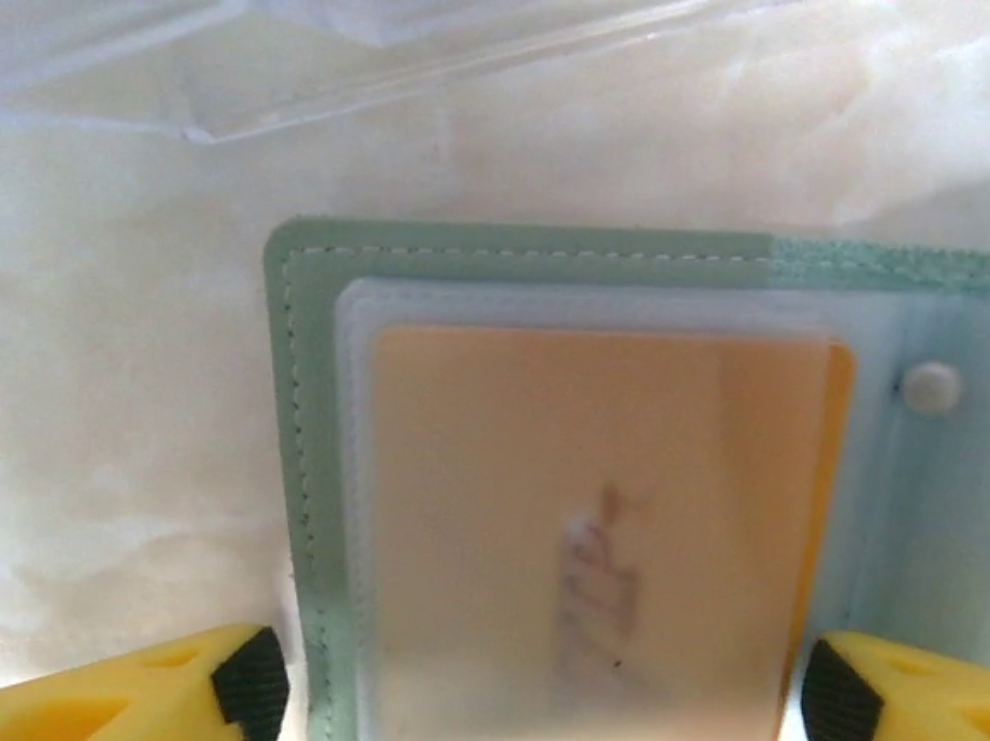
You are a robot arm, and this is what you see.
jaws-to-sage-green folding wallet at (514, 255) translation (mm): left 4 / up 53 / forward 14
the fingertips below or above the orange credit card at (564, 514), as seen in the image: below
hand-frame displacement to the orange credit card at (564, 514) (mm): right 3 / up 21 / forward 6
